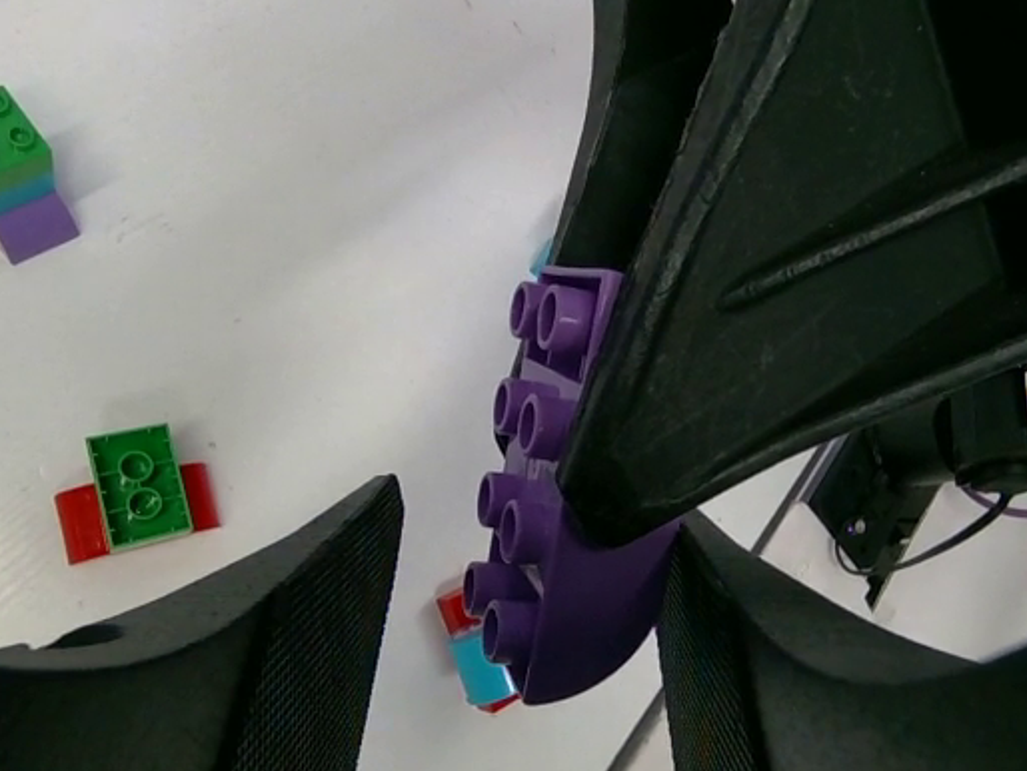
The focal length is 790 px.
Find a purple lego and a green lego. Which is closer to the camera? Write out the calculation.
Purple lego: pixel (568, 606), depth ≈ 11.3 cm
Green lego: pixel (134, 464), depth ≈ 32.8 cm
Comparison: 11.3 < 32.8
Closer: purple lego
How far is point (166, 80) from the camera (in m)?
0.402
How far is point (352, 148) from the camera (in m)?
0.448
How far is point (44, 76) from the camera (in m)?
0.374
